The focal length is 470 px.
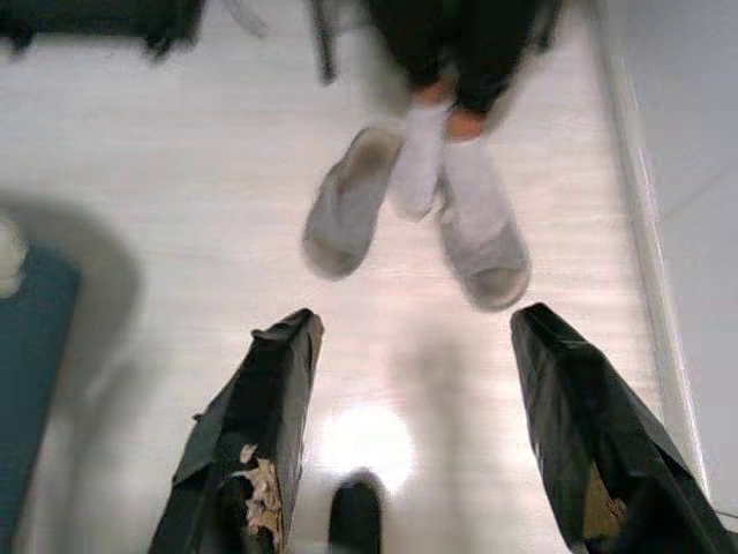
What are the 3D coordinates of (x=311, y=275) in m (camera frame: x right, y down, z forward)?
(-0.087, 0.003, 0.699)

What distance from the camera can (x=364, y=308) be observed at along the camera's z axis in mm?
678

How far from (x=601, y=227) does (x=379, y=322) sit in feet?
1.194

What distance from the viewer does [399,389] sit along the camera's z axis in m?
0.640

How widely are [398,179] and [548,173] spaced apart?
24.2 cm

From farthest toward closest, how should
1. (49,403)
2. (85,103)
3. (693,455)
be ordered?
(85,103) > (49,403) > (693,455)

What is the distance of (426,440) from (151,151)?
65.2cm

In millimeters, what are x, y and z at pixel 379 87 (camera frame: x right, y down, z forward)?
(17, -325, 813)

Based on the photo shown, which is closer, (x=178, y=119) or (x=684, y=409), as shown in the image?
(x=684, y=409)

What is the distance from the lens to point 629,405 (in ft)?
0.232

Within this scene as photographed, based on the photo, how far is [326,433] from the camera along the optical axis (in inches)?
24.66

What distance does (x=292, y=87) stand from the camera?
0.823 m

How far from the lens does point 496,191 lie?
69.4 centimetres

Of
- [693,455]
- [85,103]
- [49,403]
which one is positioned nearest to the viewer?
[693,455]

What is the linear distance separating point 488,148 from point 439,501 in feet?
1.747

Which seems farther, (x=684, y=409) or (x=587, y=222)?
(x=587, y=222)

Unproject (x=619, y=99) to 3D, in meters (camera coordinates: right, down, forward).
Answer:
(0.372, -0.259, 0.694)

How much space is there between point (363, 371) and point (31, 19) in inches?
34.56

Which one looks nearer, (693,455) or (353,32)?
(693,455)

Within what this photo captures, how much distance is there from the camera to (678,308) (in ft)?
1.843

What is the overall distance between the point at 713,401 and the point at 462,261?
0.326 metres

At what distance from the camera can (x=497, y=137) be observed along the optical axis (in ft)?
2.523

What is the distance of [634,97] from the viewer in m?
0.656
